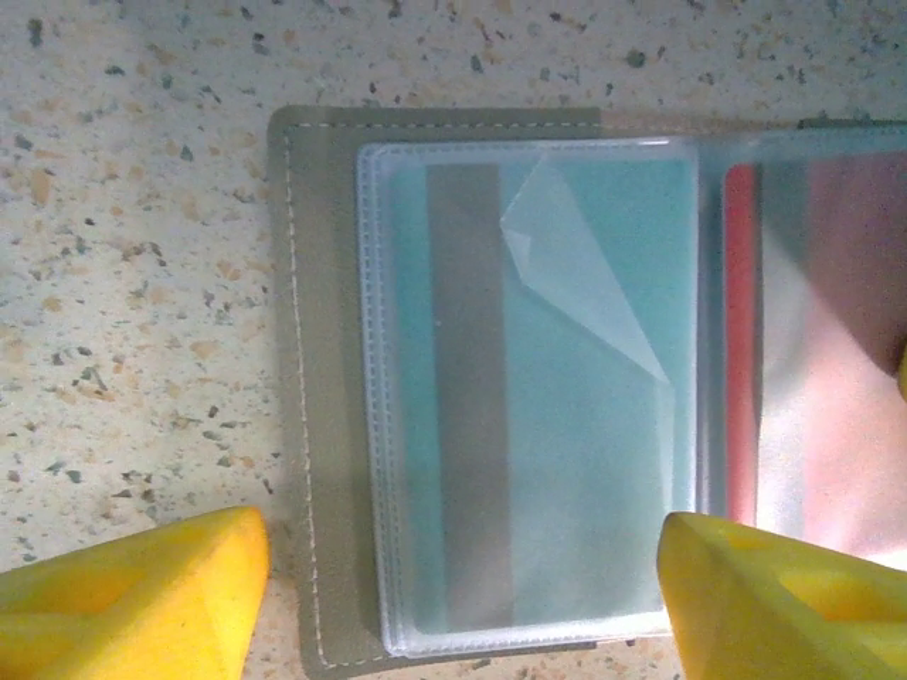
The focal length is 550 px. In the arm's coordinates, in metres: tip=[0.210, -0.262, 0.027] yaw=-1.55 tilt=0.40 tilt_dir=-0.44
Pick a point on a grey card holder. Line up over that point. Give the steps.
Grey card holder: at (316, 142)
Spot straight below the gripper: (452, 519)
Error right in the picture ≈ -0.023 m
Error up in the picture ≈ 0.067 m
Picture right, in the arm's axes = (cos(yaw), sin(yaw)) = (cos(-1.55), sin(-1.55)) = (0.021, -1.000)
Picture up, in the arm's axes = (-sin(yaw), cos(yaw)) = (1.000, 0.021)
Move = error right * picture right + error up * picture up = -0.023 * (0.021, -1.000) + 0.067 * (1.000, 0.021) = (0.067, 0.024) m
Goal = tip + move = (0.210, -0.262) + (0.067, 0.024) = (0.277, -0.238) m
Distance to move = sqrt(0.067^2 + 0.024^2) = 0.071 m
Lined up before moving (within 0.02 m)? 0.071 >= 0.02, so no
